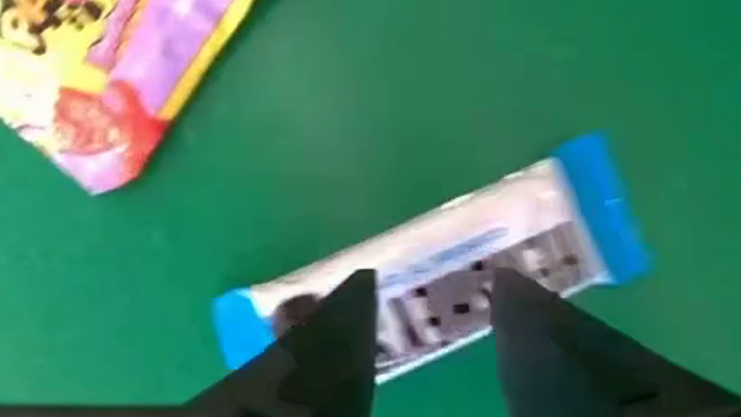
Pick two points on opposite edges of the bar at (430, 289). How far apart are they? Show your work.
Real span ≈ 3.0 cm
Edges: (403, 223), (455, 349)
Span in pixels = √((455 − 403)² + (349 − 223)²) = 136 px
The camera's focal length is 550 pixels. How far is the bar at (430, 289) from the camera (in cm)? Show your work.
Distance from the camera = focal length × real span / span in pixels = 550 × 3.0 / 136 = 12.1 cm
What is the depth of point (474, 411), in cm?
12.6
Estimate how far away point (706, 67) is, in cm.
13.4
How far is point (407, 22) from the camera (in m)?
0.136
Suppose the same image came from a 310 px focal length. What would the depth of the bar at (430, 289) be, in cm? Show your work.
Distance from the camera = focal length × real span / span in pixels = 310 × 3.0 / 136 = 6.8 cm
